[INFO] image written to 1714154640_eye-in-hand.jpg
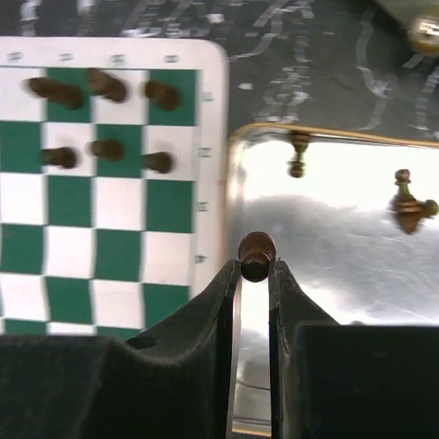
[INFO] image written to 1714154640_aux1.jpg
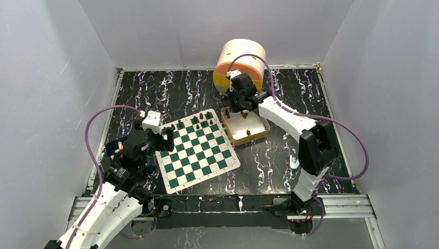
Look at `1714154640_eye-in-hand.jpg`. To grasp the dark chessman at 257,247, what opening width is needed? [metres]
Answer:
0.014
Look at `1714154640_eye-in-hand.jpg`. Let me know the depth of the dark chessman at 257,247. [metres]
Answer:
0.157
